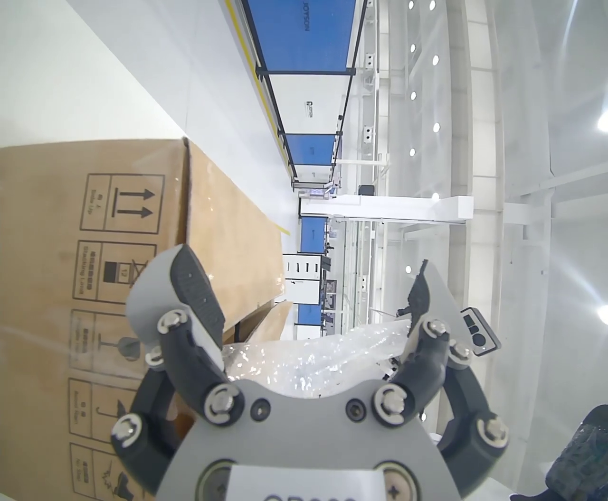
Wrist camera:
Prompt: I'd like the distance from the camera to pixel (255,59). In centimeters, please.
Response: Approximately 248.5 centimeters.

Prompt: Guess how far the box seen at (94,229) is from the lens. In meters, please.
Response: Roughly 0.120 meters.

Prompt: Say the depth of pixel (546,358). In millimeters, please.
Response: It's roughly 3989 millimeters from the lens.

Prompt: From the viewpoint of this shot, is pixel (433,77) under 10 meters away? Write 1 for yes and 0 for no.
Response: 1

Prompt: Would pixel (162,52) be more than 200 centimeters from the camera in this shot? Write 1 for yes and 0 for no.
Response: 0

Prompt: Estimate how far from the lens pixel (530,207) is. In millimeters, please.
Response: 4734 millimeters, roughly.

